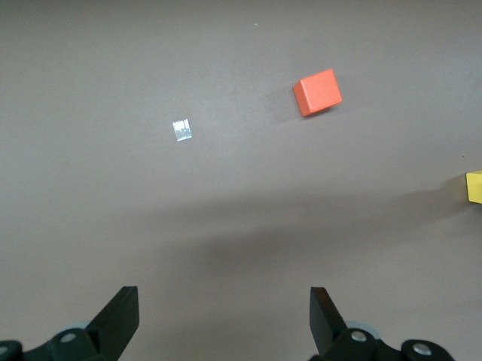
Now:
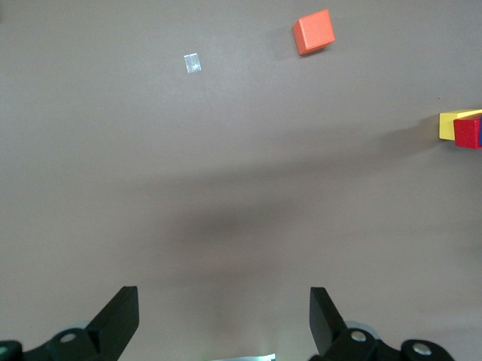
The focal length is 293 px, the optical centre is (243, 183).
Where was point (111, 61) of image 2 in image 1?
[91, 131]
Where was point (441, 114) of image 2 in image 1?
[468, 174]
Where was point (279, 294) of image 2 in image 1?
out of view
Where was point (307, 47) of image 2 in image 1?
[311, 108]
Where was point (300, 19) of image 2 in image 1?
[302, 80]
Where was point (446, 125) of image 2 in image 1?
[475, 187]
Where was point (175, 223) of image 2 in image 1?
[164, 312]
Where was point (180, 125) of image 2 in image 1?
[169, 198]
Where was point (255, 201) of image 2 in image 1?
[259, 282]
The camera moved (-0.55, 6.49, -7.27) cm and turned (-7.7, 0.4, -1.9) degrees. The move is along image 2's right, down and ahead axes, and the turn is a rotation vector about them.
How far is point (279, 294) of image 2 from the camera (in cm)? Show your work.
Same point in image 1: out of view, so can't triangulate
Estimated depth ~ 63.2 cm
